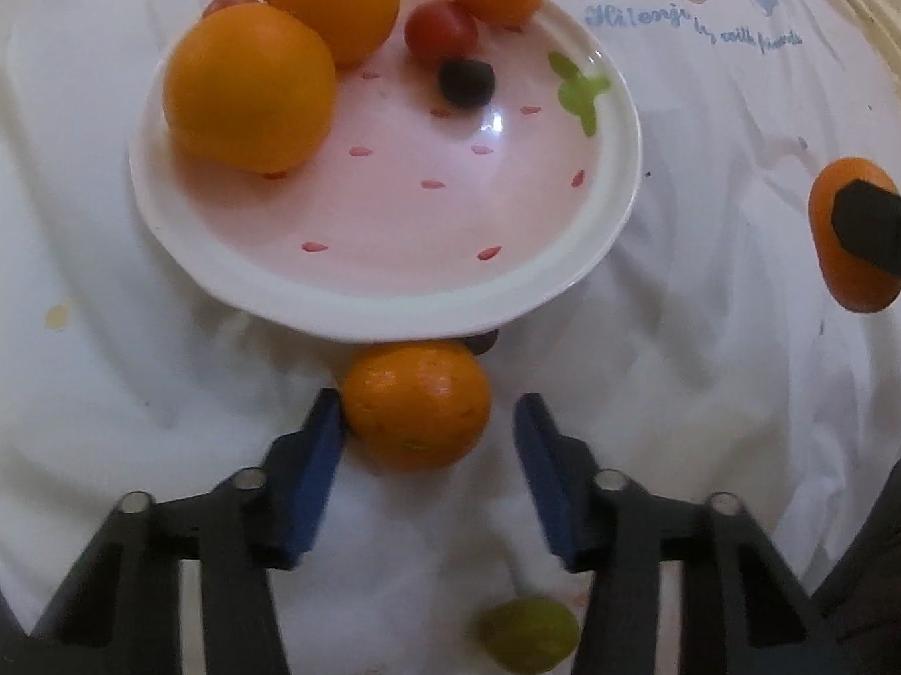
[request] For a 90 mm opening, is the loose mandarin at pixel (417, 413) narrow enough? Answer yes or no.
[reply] yes
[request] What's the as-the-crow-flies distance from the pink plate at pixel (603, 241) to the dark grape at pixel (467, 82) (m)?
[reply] I get 0.082 m.
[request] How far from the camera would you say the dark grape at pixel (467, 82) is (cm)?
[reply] Roughly 14.6 cm from the viewpoint.
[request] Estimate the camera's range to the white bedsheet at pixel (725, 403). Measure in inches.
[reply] That's 5.2 in.
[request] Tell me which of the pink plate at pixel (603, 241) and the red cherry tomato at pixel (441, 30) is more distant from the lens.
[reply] Probably the red cherry tomato.
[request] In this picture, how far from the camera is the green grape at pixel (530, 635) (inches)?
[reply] It's 3.7 in away.
